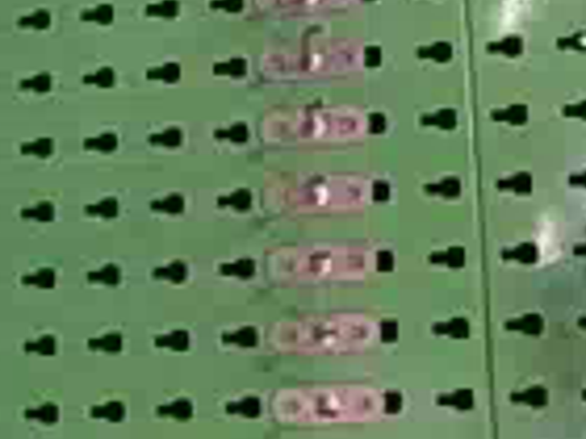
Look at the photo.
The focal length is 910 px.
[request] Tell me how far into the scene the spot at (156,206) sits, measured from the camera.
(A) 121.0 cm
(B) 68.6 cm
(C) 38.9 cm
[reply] B
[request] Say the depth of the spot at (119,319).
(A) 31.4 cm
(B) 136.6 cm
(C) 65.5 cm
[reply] C
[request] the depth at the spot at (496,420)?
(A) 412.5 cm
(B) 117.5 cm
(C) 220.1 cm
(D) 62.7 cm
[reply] D
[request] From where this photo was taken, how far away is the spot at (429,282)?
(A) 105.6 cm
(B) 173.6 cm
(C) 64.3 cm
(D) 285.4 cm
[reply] C
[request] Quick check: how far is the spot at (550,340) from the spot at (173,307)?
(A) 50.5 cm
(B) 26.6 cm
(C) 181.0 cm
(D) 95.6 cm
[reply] B
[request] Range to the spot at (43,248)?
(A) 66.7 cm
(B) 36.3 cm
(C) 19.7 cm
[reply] A
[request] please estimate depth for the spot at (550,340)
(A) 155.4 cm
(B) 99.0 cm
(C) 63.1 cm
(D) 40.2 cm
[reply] C
